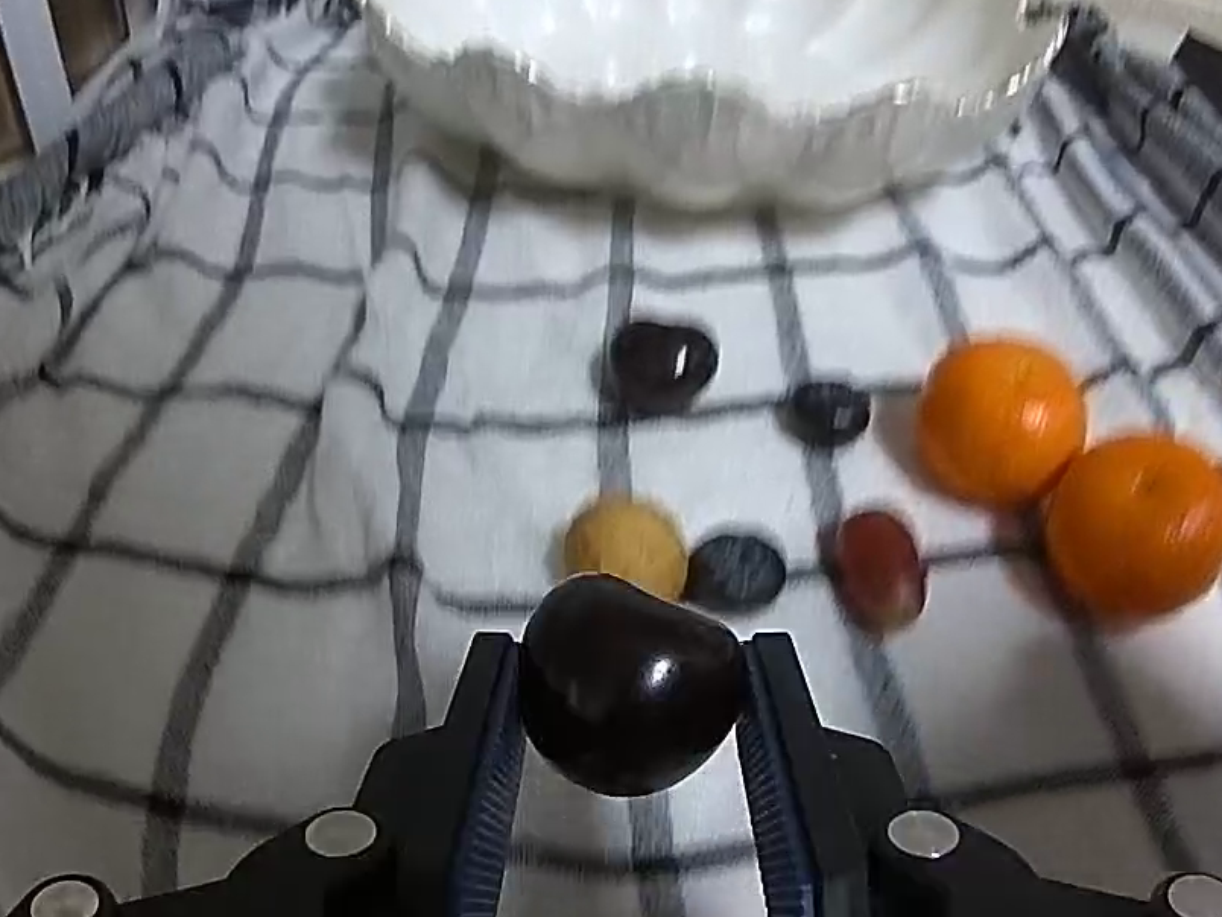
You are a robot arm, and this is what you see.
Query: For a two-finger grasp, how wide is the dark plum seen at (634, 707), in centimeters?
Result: 2.9 cm
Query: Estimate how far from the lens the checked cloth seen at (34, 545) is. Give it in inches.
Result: 8.3 in
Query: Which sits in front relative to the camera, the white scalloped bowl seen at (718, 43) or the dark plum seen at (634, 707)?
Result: The dark plum
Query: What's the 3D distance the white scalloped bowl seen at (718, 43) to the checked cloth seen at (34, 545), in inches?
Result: 14.4 in
